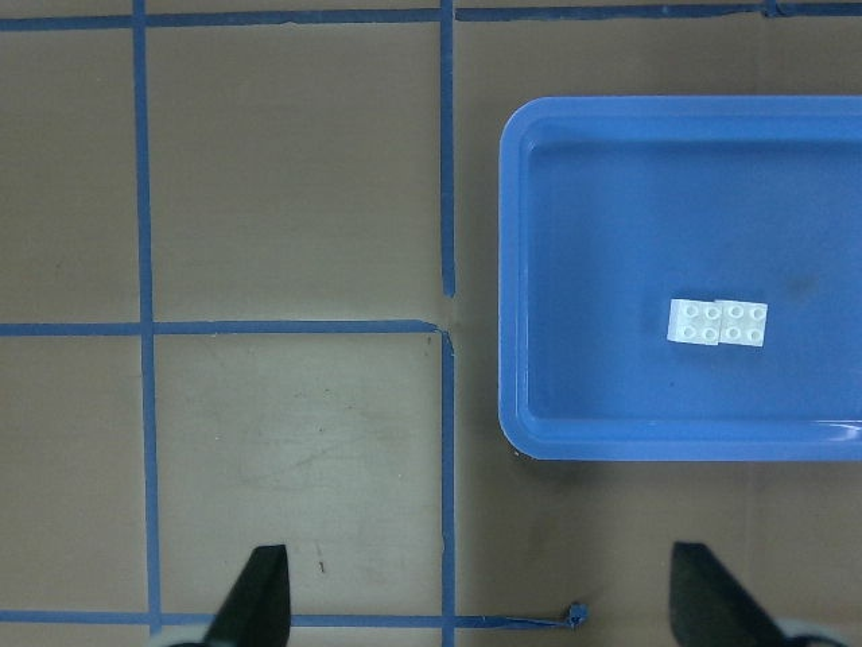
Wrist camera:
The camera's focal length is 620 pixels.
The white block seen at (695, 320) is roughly 3.6 centimeters across.
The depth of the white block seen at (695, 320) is 46.6 centimeters.
